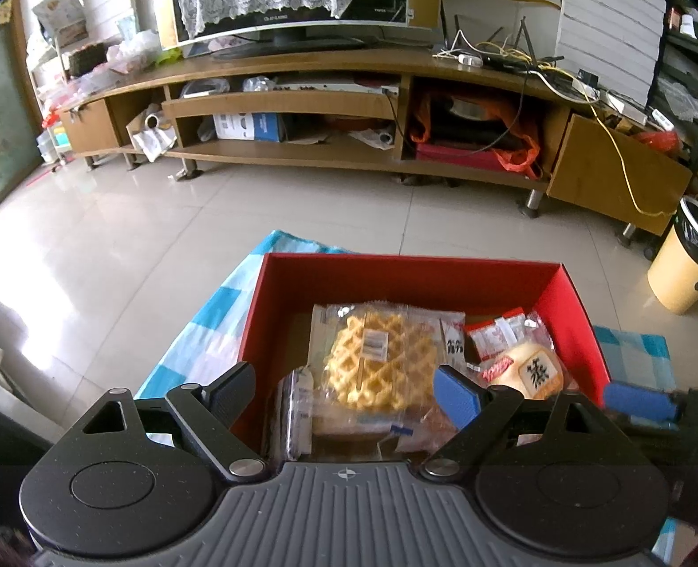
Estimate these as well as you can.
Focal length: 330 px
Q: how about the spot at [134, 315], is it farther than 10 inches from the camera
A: yes
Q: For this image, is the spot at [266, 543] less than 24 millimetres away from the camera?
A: no
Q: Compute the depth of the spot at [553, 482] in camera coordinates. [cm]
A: 4.7 centimetres
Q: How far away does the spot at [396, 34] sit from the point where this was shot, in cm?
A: 86.2 centimetres
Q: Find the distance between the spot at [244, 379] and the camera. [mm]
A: 120 millimetres
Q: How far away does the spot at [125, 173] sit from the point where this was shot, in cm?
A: 112.6 centimetres
